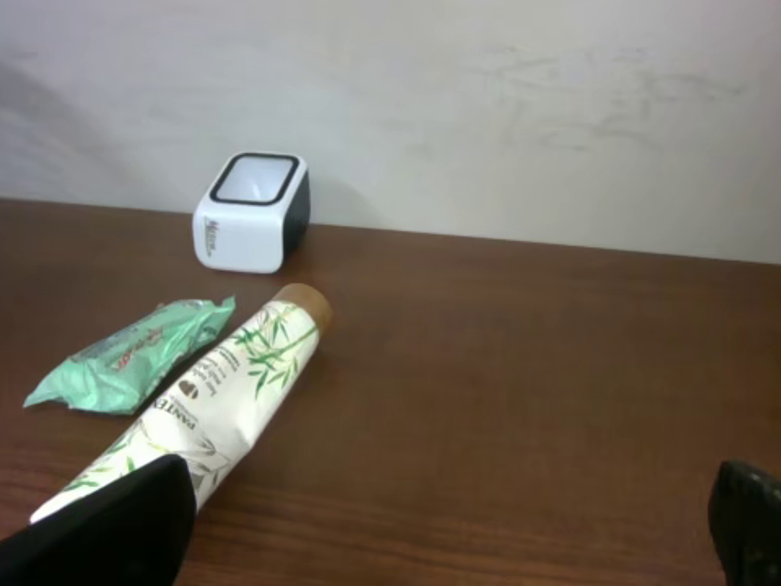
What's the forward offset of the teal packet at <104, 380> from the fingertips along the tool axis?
Estimated 198 mm.

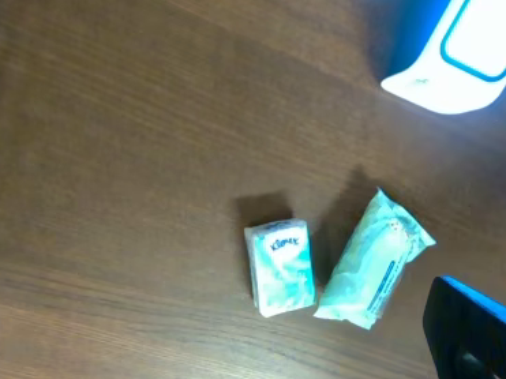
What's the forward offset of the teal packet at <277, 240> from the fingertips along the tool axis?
Estimated 236 mm.

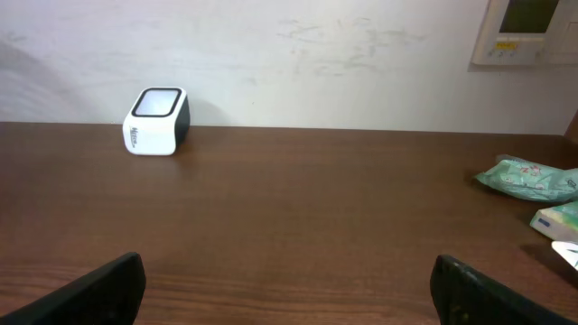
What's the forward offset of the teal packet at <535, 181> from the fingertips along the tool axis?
Estimated 271 mm.

